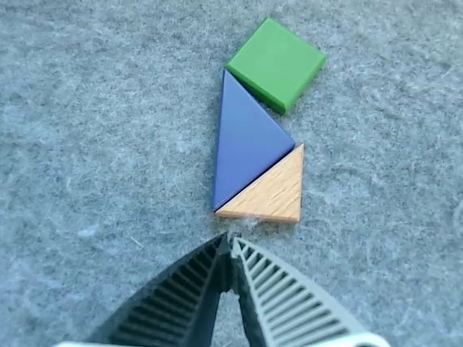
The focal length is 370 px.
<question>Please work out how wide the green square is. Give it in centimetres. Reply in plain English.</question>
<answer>I'd estimate 3.4 centimeters.</answer>
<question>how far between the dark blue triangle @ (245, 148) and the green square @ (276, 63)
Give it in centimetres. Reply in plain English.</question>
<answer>approx 4.5 centimeters</answer>
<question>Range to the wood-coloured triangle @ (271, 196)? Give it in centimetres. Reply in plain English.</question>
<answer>I'd estimate 15.3 centimeters.</answer>
